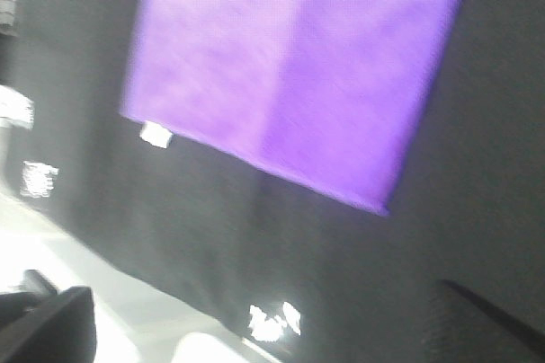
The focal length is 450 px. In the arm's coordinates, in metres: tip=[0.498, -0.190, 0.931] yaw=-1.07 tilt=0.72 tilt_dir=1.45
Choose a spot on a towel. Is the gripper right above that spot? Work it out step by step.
Towel: at (284, 90)
Where the gripper would land: (430, 260)
Gap right in the picture ≈ -0.106 m
Gap up in the picture ≈ 0.122 m
Picture right, in the arm's axes = (cos(yaw), sin(yaw)) = (cos(-1.07), sin(-1.07)) = (0.480, -0.877)
Picture up, in the arm's axes = (-sin(yaw), cos(yaw)) = (0.877, 0.480)
Move = gap right × picture right + gap up × picture up = -0.106 × (0.480, -0.877) + 0.122 × (0.877, 0.480) = (0.056, 0.152) m
New position = tip + move = (0.498, -0.190) + (0.056, 0.152) = (0.554, -0.038) m
Distance to move = √(0.056² + 0.152²) = 0.162 m
Lined up (within 0.02 m)? 0.162 ≥ 0.02, so no
